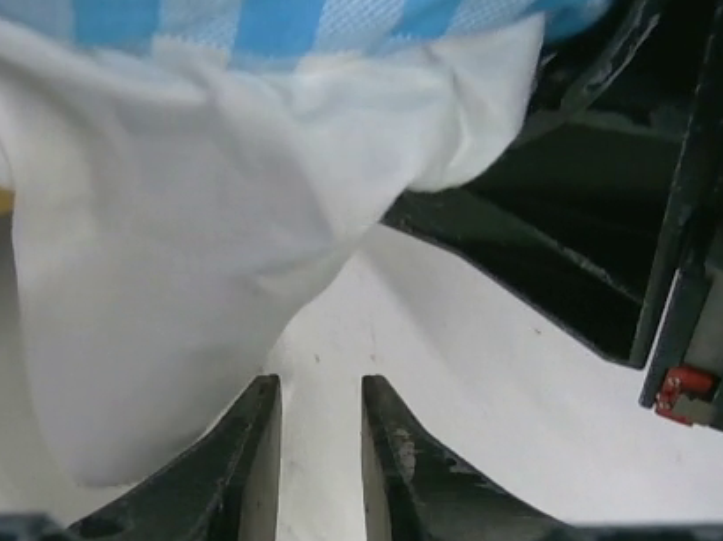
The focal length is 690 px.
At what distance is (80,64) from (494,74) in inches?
2.11

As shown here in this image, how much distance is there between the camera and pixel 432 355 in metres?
0.246

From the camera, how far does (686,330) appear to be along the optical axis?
0.118m

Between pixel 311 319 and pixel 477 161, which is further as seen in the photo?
pixel 311 319

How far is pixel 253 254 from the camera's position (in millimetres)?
92

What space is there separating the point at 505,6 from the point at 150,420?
82 mm

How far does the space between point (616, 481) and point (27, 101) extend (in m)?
0.251

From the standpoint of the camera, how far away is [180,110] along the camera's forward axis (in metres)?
0.086

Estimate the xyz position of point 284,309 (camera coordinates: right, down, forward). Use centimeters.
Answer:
(-1.1, 0.6, 10.0)

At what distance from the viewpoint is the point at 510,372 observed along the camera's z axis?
25.9cm

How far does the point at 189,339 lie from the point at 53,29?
4.6 centimetres

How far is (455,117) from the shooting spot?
3.70 inches

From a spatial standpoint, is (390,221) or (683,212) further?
(390,221)

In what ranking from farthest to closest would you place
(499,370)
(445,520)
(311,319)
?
(499,370)
(311,319)
(445,520)

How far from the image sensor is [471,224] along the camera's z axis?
0.166m

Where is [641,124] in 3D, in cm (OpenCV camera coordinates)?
(4.3, -2.3, 11.0)

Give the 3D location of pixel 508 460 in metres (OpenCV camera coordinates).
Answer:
(0.053, 0.068, 0.246)

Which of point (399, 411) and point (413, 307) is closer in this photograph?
point (399, 411)

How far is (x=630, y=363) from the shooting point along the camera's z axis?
146 millimetres

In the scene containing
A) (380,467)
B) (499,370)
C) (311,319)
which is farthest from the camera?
(499,370)

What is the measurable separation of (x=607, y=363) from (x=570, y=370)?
2.1 cm

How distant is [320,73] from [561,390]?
0.209 m

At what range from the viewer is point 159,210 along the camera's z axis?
94 mm
